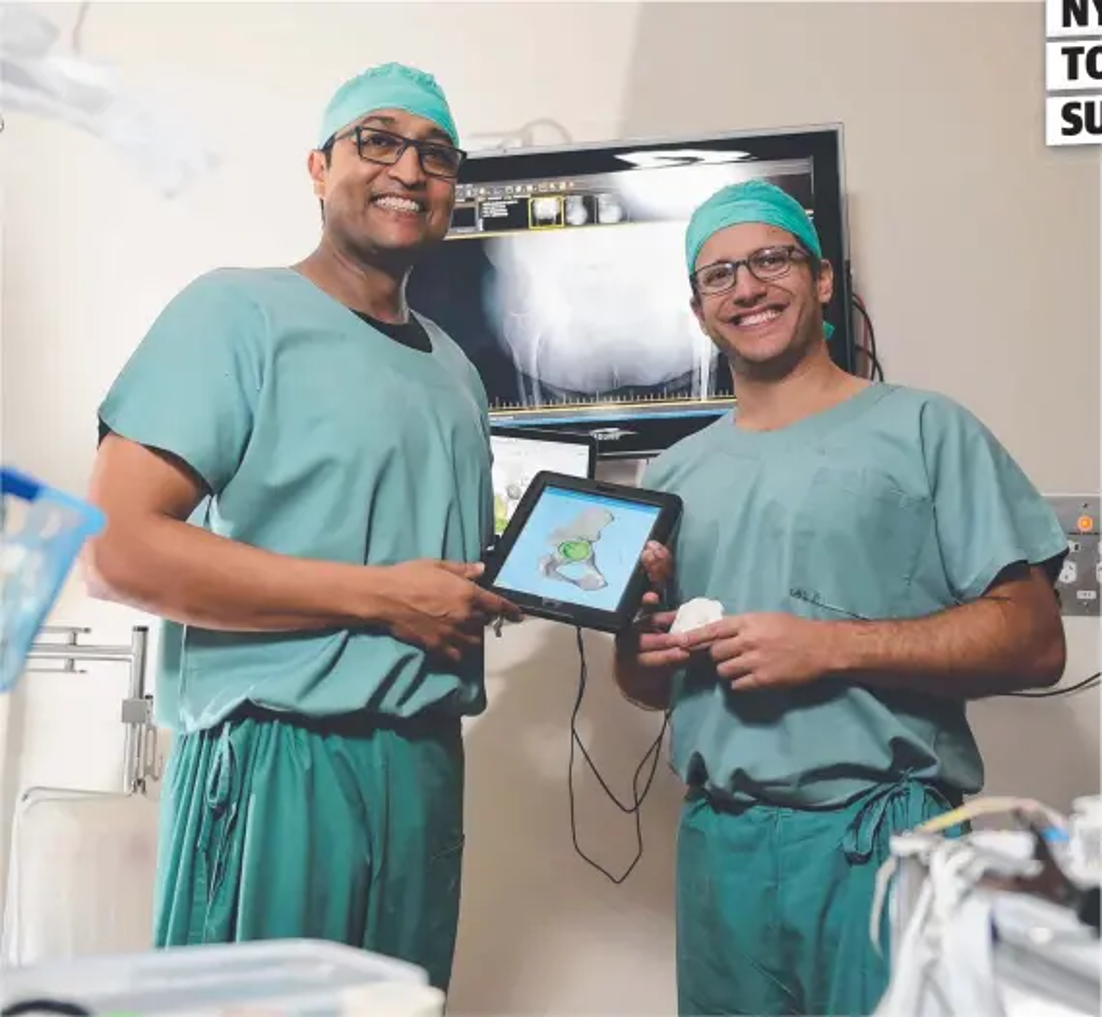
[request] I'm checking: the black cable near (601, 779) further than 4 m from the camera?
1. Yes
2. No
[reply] 2
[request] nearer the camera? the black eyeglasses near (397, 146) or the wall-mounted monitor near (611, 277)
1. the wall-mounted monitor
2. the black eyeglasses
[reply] 2
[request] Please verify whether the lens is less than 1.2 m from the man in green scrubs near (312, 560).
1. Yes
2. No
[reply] 2
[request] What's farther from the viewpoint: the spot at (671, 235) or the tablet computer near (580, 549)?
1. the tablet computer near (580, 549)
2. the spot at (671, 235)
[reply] 2
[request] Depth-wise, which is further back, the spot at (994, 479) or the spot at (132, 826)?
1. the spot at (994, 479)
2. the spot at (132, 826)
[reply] 2
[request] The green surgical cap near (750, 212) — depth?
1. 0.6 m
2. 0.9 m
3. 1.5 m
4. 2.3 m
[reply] 4
